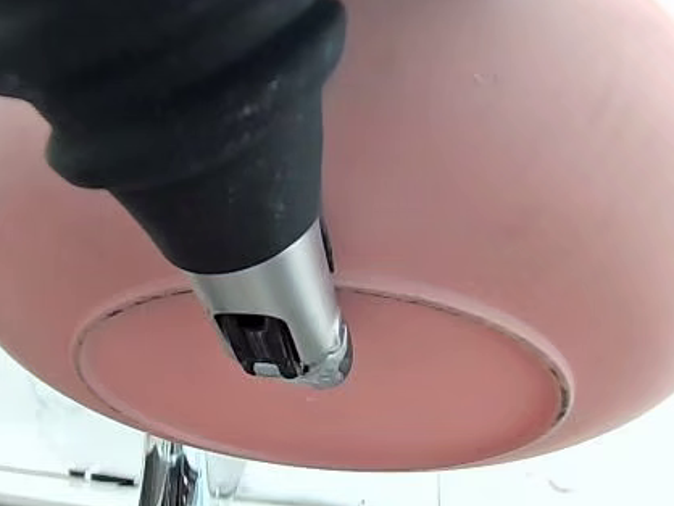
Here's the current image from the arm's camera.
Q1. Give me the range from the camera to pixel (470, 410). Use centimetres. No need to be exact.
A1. Around 16 centimetres.

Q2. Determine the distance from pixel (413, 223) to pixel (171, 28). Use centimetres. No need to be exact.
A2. Around 6 centimetres.

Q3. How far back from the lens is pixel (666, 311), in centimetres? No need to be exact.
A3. Around 11 centimetres.

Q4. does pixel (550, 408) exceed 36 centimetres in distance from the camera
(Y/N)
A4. N.

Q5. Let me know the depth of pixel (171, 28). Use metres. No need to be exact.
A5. Around 0.04 metres.

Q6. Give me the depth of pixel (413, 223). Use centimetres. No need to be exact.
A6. Around 9 centimetres.

